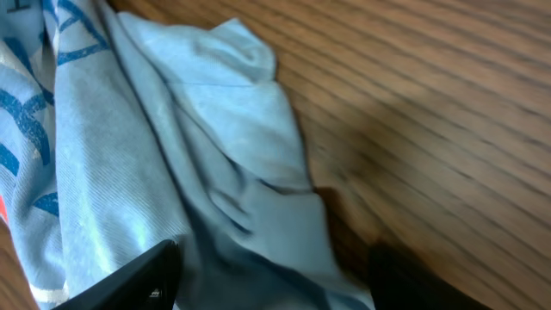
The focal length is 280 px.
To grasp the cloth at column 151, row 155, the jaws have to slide left.
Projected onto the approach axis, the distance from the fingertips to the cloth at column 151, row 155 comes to 0.024m.
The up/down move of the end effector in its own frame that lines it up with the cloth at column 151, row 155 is 0.026m up.
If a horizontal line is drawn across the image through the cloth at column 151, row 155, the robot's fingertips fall below it.
